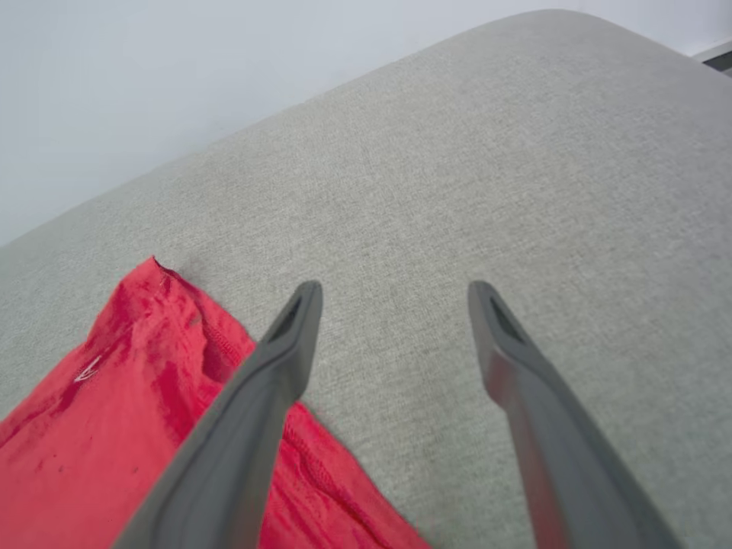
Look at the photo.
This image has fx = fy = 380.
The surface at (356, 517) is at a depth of 149 millimeters.
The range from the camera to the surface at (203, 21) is 484 millimeters.
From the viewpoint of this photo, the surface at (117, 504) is 181 millimeters away.
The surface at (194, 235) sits 287 millimeters from the camera.
